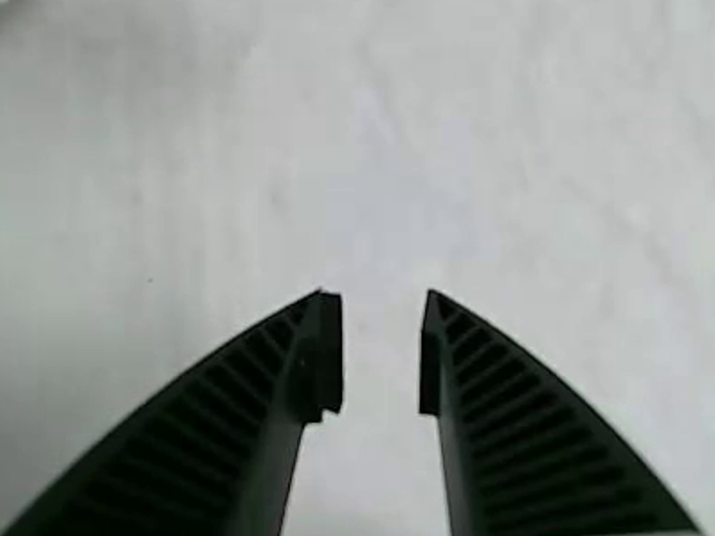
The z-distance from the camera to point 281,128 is 18.4 centimeters.
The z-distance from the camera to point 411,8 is 17.2 centimeters.
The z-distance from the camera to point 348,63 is 17.8 centimeters.
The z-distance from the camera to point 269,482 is 10.3 centimeters.
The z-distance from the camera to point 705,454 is 20.7 centimeters.
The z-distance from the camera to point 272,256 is 19.5 centimeters.
